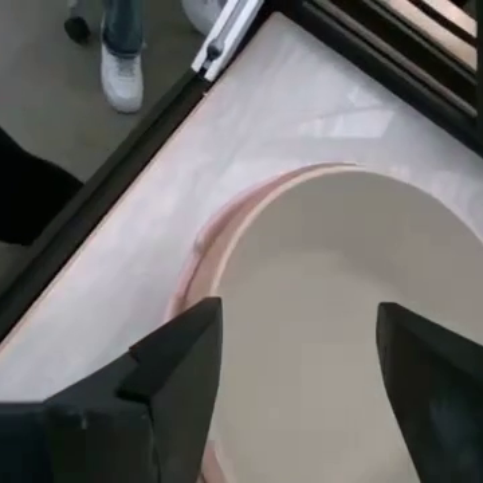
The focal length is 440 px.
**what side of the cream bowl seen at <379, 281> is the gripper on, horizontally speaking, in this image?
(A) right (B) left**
(B) left

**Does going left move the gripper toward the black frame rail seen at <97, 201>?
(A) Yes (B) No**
(A) Yes

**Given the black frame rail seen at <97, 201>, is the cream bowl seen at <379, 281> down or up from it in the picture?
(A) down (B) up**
(A) down

